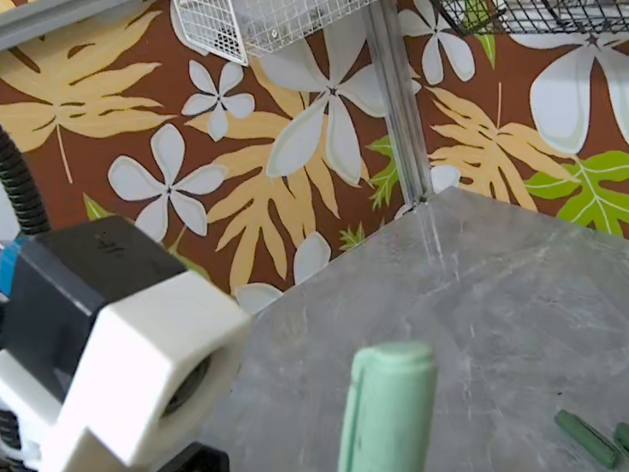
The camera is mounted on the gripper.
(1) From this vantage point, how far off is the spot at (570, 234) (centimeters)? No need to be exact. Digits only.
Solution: 71
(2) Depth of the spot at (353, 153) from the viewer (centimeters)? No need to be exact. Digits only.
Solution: 89
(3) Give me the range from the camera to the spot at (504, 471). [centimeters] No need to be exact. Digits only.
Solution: 47
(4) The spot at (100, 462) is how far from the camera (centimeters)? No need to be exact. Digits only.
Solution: 14
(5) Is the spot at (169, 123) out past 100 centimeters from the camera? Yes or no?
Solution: No
